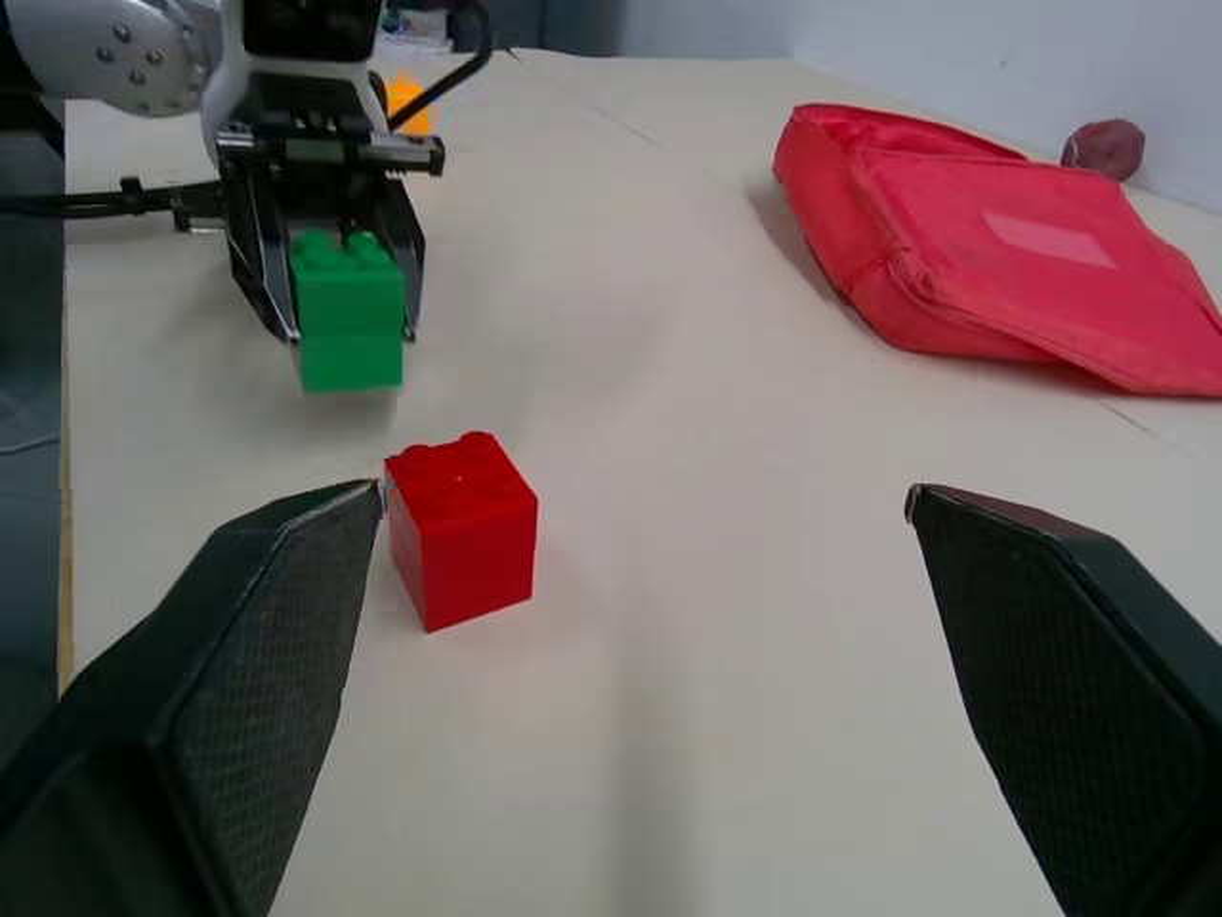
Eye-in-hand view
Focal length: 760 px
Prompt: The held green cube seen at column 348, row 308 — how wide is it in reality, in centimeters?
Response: 3.1 cm

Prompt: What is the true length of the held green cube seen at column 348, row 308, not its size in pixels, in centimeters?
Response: 4.5 cm

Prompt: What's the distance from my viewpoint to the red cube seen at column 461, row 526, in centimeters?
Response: 18.5 cm

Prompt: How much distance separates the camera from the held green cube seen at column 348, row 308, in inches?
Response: 8.7 in

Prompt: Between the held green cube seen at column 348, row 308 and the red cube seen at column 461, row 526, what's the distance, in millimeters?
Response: 81 mm

